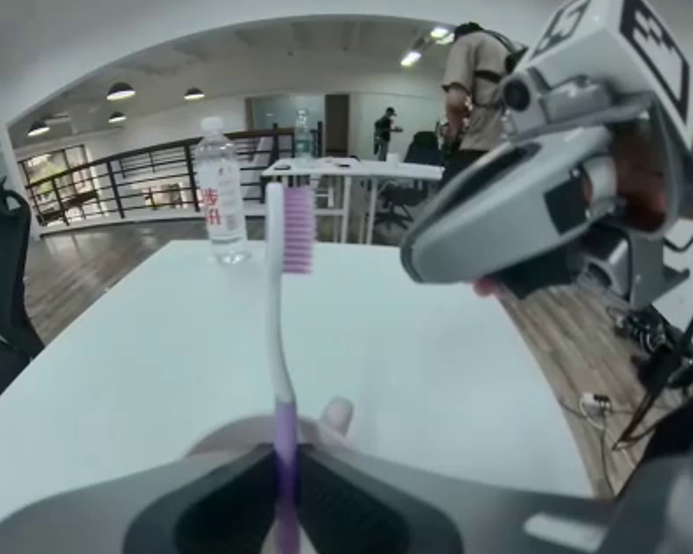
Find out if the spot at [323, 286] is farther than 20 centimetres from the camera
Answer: Yes
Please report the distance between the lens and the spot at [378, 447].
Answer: 17.9 centimetres
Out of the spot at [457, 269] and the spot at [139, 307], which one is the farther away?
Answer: The spot at [139, 307]
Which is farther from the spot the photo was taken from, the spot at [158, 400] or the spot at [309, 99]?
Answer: The spot at [309, 99]
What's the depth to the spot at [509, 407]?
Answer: 22.2 centimetres
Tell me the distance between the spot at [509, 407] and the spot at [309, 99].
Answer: 533.5 centimetres
